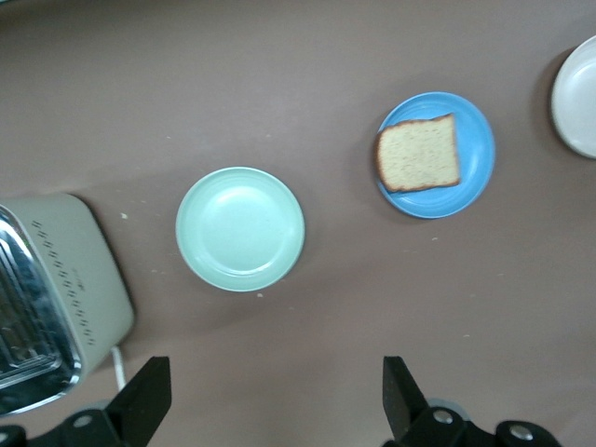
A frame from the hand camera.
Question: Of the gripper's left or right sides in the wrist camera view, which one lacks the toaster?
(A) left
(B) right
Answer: (B) right

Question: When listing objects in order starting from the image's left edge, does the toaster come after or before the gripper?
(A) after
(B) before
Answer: (B) before

